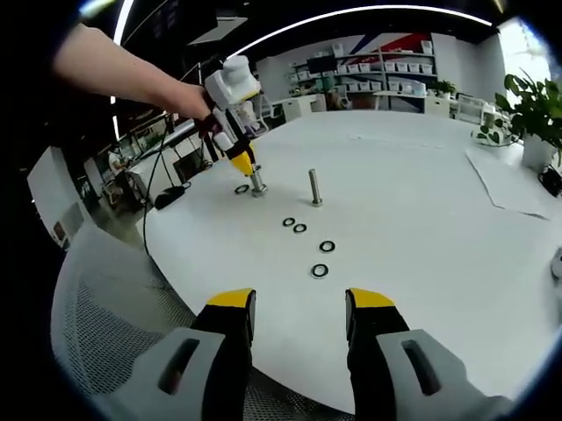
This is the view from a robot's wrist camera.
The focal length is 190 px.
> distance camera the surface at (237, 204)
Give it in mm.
359 mm.
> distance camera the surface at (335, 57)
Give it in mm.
2779 mm.
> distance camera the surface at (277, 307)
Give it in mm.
174 mm.
